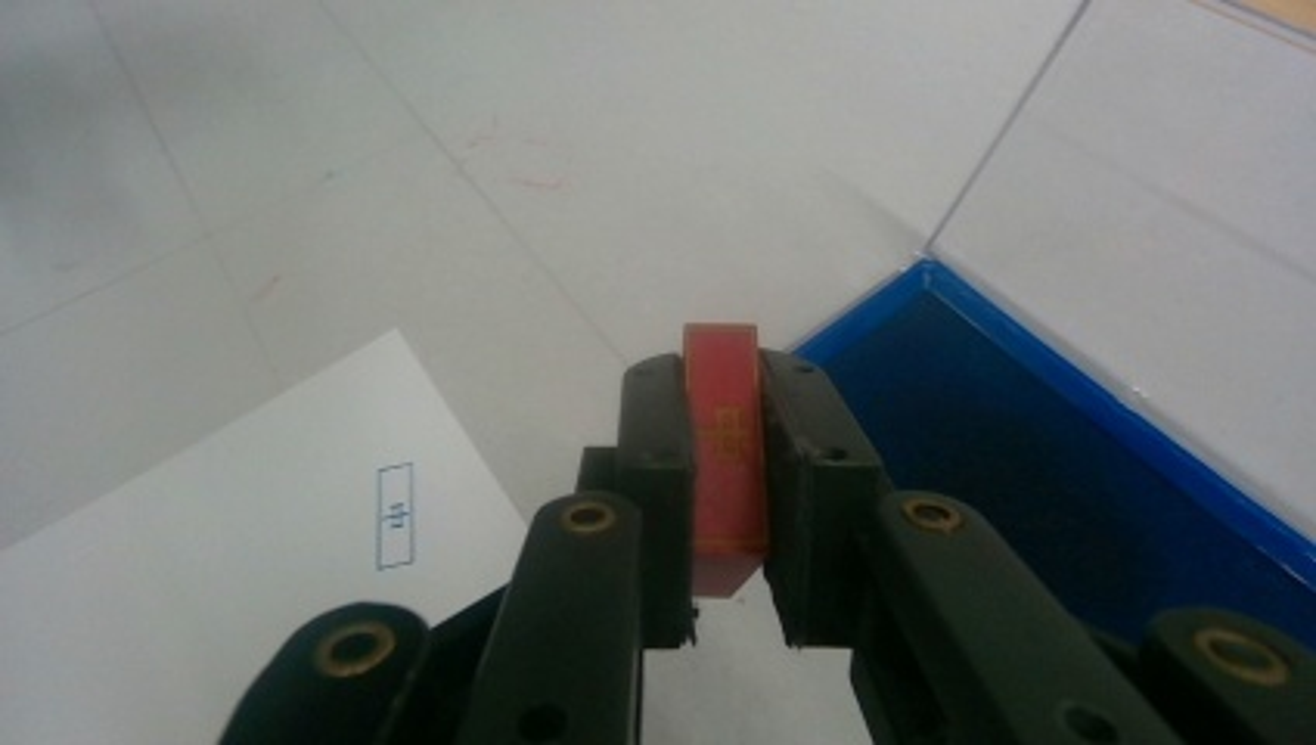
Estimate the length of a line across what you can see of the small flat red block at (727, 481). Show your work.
Physical size ≈ 4.1 cm
Endpoints: (720, 323), (732, 592)
Size in the image = √((732 − 720)² + (592 − 323)²) = 269 px
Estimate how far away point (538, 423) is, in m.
0.200
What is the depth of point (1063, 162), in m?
0.242
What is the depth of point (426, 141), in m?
0.270
